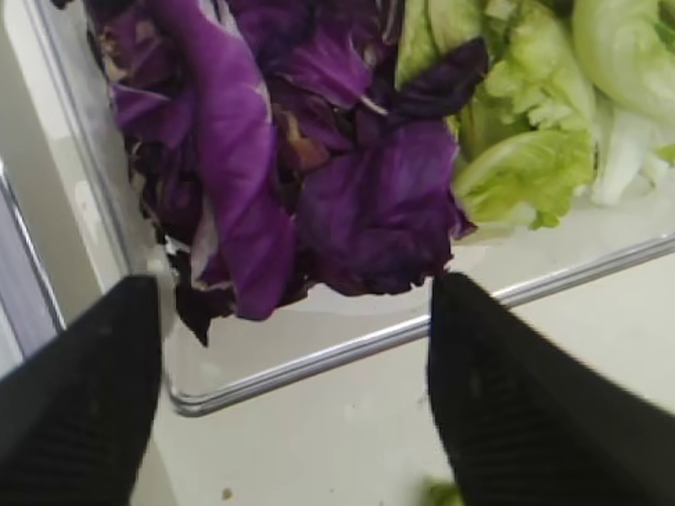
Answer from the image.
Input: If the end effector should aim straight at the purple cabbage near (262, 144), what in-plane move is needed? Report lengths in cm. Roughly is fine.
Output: I'd say 1 cm left and 1 cm up.
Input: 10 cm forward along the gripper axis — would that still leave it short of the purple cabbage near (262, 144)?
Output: No
